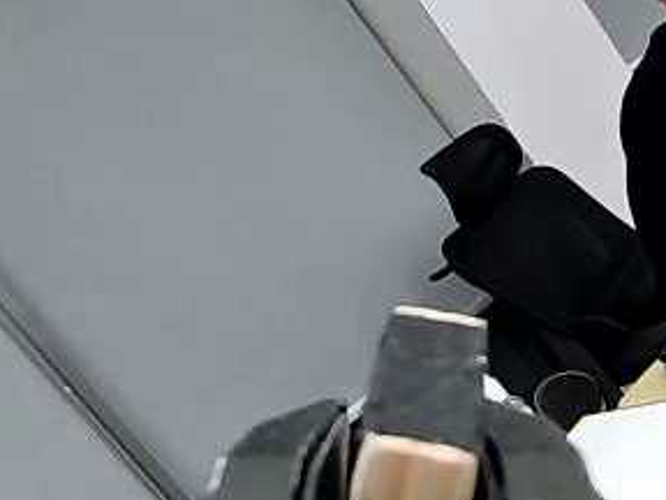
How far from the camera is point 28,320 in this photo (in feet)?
4.459

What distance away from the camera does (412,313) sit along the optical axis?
0.345 feet

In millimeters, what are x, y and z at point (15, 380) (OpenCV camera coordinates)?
(-577, 243, 1319)

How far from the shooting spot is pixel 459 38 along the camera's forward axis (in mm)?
1724

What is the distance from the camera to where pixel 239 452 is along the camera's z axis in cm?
8.0

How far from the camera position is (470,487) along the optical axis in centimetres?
7.2

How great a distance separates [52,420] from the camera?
4.319 feet

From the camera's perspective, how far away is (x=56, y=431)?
1.313 metres

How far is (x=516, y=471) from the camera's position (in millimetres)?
71

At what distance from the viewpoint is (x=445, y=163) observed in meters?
1.460
